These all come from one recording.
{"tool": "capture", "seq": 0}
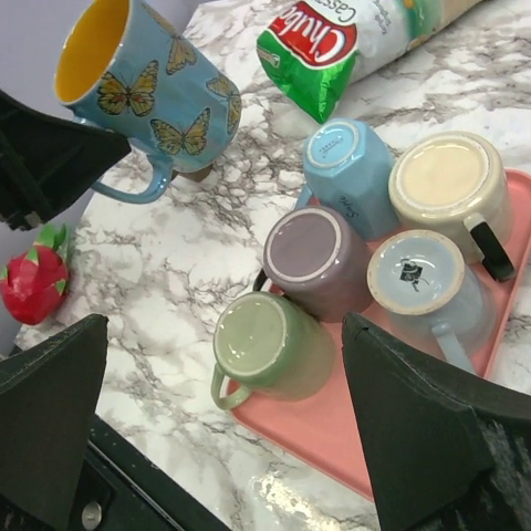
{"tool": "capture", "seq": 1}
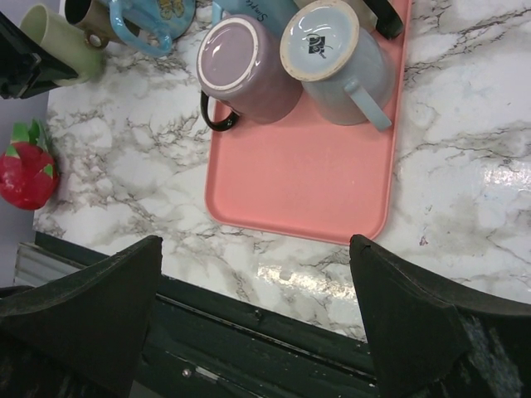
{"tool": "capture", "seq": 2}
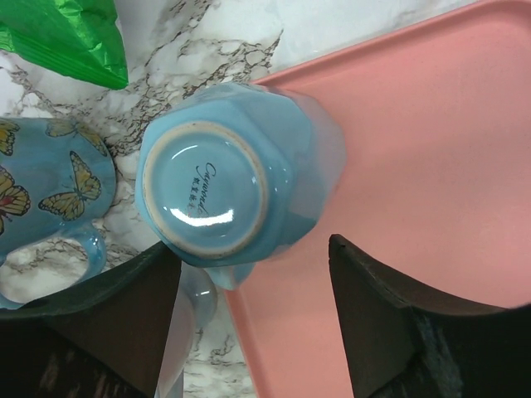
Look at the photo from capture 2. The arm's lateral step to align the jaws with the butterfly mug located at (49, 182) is 126 mm left.
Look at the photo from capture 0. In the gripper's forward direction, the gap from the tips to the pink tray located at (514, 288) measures 126 mm.
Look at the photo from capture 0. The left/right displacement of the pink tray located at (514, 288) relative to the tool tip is 226 mm right.
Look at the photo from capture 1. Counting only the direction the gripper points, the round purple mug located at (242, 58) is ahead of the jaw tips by 215 mm.
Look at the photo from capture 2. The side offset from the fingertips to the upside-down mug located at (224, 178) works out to 8 mm left.
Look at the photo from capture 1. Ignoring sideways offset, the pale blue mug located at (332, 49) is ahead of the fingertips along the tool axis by 173 mm.
